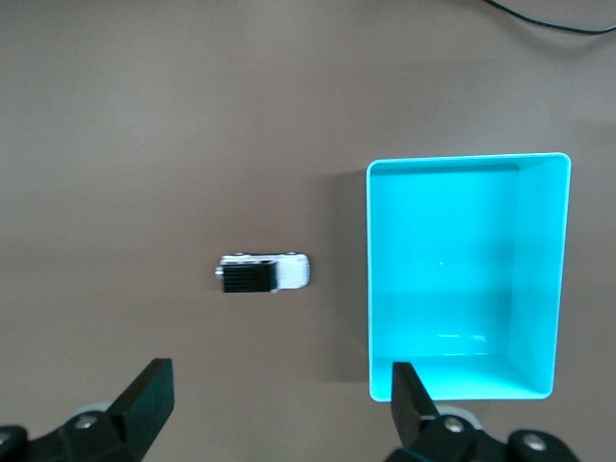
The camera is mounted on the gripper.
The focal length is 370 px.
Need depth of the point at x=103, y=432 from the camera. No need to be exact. 4 inches.
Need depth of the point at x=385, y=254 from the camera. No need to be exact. 22 inches.
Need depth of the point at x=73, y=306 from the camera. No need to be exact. 23 inches.
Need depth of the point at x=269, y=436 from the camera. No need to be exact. 24 inches.
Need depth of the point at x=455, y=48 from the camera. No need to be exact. 20 inches.
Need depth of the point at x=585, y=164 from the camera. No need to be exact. 21 inches.
